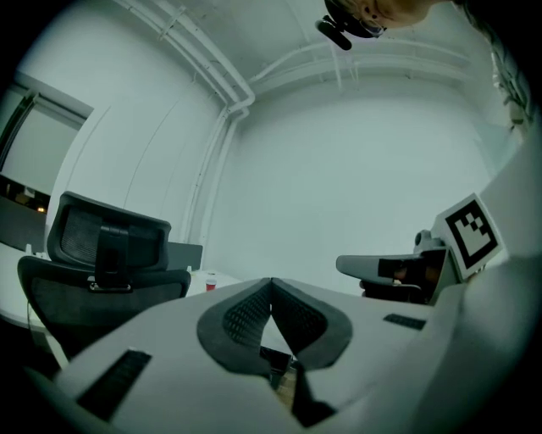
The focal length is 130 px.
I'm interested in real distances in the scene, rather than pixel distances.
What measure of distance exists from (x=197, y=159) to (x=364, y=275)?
4.820 feet

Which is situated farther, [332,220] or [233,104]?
[233,104]

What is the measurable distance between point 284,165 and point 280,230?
660 mm

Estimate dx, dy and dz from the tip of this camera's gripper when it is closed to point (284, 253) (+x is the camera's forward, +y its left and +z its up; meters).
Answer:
(0.915, -0.109, -0.252)

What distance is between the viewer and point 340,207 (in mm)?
911

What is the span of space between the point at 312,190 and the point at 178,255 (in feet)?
4.077

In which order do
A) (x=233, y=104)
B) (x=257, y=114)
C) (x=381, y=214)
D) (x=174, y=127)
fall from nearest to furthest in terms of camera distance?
(x=381, y=214) → (x=174, y=127) → (x=233, y=104) → (x=257, y=114)

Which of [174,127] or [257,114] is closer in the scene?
[174,127]

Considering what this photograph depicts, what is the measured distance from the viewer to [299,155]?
3.904 feet

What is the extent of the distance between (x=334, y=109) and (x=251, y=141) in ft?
3.613

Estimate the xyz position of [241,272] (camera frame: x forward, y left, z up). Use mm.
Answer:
(1166, 280, -540)

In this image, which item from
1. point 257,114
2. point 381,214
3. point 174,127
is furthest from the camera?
point 257,114

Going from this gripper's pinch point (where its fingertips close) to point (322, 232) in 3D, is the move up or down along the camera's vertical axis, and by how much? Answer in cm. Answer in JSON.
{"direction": "down", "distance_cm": 6.8}

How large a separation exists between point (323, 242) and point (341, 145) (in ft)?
2.947

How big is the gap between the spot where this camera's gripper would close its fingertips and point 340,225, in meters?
0.927

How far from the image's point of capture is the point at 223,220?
1433mm

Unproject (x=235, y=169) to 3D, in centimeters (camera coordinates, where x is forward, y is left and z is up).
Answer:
(156.4, 44.8, 60.3)

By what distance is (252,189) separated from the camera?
4.423 feet

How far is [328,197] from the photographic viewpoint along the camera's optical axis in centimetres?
97.2

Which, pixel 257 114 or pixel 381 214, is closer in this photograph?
pixel 381 214

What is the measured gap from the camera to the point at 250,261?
1.151 m

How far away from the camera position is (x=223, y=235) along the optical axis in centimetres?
138.1

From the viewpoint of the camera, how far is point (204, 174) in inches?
46.26

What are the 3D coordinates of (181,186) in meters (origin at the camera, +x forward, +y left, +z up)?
(1.016, 0.810, 0.272)

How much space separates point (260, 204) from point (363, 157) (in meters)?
1.041

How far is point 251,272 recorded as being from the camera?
44.00 inches

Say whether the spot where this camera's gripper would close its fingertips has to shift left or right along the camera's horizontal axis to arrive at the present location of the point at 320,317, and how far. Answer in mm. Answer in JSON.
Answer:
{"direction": "right", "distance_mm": 20}
